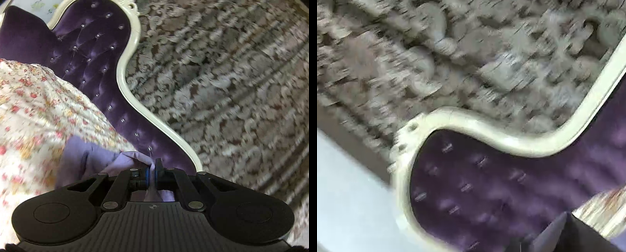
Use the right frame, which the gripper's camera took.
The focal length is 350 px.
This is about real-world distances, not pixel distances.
The vector from the spot at pixel x=430, y=172 to the spot at pixel x=367, y=237 has a length of 40.0 cm.
Seen from the camera, the spot at pixel x=589, y=97 lies at a depth of 59.6 cm.
The scene depth at the spot at pixel x=615, y=201 is 59.3 cm.
From the lens, the spot at pixel x=330, y=127 is about 122.5 cm away.
